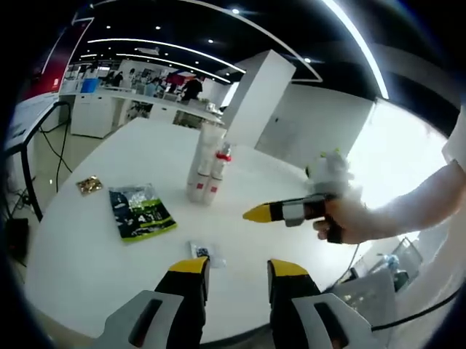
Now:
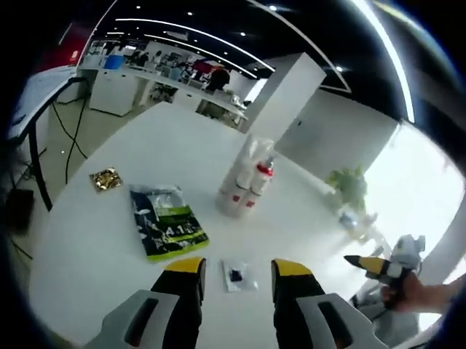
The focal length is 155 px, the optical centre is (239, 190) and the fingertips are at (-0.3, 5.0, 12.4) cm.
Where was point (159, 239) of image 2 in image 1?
[133, 225]
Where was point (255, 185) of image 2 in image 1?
[215, 171]
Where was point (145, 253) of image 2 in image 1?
[120, 237]
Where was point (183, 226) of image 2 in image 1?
[154, 214]
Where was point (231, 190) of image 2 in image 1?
[195, 179]
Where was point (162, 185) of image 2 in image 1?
[137, 184]
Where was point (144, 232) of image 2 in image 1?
[120, 221]
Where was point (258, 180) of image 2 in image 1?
[217, 166]
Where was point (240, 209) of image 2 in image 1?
[206, 195]
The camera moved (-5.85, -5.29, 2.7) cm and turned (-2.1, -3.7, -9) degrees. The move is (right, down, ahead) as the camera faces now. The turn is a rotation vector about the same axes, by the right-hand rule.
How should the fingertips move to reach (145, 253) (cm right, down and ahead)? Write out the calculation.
Match in image 1: (120, 237)
Lens distortion: too large to triangulate
Depth: about 18.6 cm
Right of the camera: about -14.2 cm
Down from the camera: about 9.5 cm
Offset = (right, down, depth) - fingertips = (-14.2, 9.5, 18.6) - (-0.3, 5.0, 12.4) = (-13.9, 4.5, 6.2) cm
Between the fingers? no
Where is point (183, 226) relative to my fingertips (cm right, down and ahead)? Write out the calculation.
Match in image 1: (154, 214)
Lens distortion: large, but it mostly cancels out here
Corrected for the turn = (154, 214) rotated by (2.1, 3.7, 9) degrees = (165, 195)
Shift in y = 195 - 226 = -31 px
Pixels from centre = 195 - 190 = 5 px
Depth = (focal length * move down - pixels from centre * move ahead) / shift = (155 * (-5.29) - 5 * 2.7) / (-31) = (-819.95 - 13.5) / (-31) = -833.45 / (-31) = 26.9 cm
Right of the camera: about -10.4 cm
Down from the camera: about 6.8 cm
Offset = (right, down, depth) - fingertips = (-10.4, 6.8, 26.9) - (-0.3, 5.0, 12.4) = (-10.1, 1.8, 14.5) cm
Between the fingers? no
